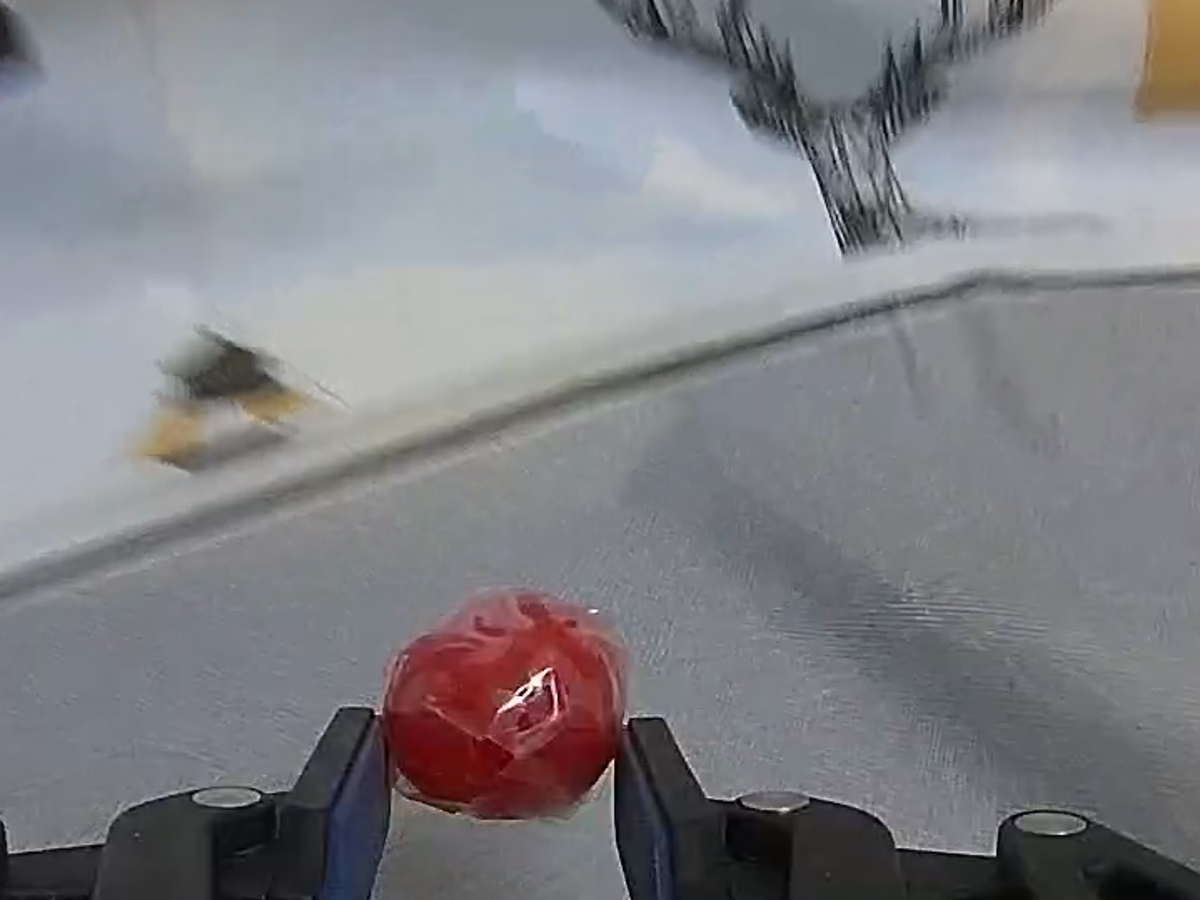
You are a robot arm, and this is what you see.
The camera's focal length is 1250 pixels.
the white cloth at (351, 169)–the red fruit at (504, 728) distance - 299 mm.
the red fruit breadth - 26 mm.
